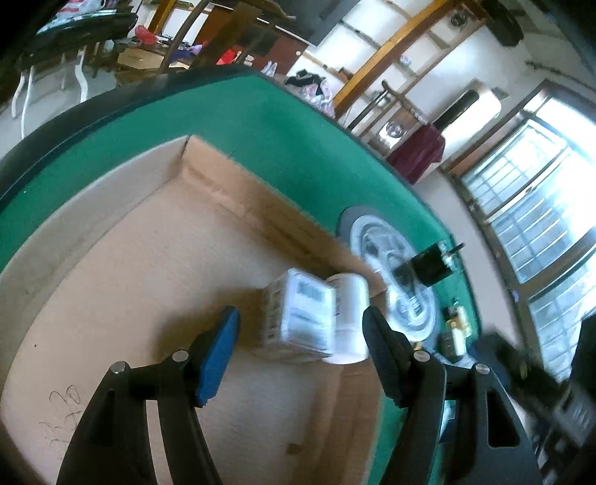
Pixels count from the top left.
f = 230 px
distance camera to the point at <221, 156> (centimeters) = 14.0
distance the point at <231, 302> to the point at <221, 156> (centimeters) = 9.7
the point at <124, 206> z distance from camera (centimeters) = 10.5
lens-to-point at <403, 97> distance (centimeters) = 90.7
